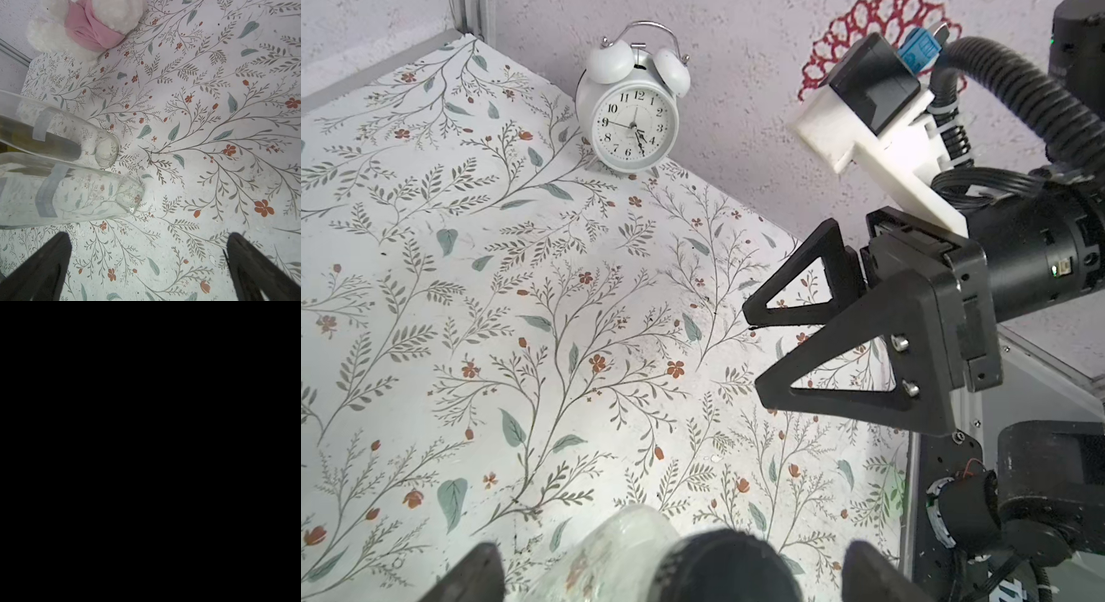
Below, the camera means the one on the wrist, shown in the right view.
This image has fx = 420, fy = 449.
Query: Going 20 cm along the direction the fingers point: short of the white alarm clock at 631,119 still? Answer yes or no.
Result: yes
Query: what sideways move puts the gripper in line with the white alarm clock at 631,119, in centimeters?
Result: left 5.3
